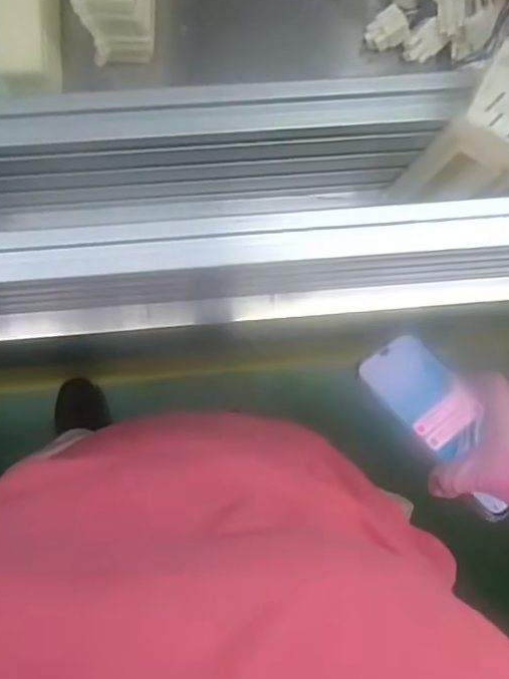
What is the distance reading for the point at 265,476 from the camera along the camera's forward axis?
1.117 feet

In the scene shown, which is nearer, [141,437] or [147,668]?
[147,668]

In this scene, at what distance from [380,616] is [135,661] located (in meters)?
0.090

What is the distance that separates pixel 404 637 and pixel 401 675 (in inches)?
0.66

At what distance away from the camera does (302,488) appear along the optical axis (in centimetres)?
34.0

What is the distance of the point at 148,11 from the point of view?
0.450 m

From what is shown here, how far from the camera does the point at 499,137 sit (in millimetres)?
337

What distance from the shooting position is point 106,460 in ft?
1.176

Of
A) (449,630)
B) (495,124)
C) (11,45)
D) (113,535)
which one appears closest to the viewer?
(449,630)

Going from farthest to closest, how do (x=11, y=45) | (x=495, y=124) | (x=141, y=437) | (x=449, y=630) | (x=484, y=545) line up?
(x=484, y=545) > (x=11, y=45) > (x=141, y=437) > (x=495, y=124) > (x=449, y=630)

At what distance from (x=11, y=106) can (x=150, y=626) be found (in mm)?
349

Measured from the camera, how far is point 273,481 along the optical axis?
33.7cm

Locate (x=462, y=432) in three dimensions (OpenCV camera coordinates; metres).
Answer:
(0.168, 0.076, 0.513)

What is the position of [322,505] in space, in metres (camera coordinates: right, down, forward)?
(0.035, 0.085, 0.324)

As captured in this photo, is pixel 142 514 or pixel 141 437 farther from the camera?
pixel 141 437

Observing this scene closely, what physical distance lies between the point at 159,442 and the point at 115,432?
40 millimetres

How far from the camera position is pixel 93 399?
1.298 metres

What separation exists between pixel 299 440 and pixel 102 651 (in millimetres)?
232

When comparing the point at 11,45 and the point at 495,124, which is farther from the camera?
the point at 11,45

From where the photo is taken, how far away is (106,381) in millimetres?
1310

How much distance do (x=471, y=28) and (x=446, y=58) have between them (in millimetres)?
44

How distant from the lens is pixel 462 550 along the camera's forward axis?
1171 mm

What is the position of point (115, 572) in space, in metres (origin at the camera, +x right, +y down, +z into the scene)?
(-0.054, 0.091, 0.249)
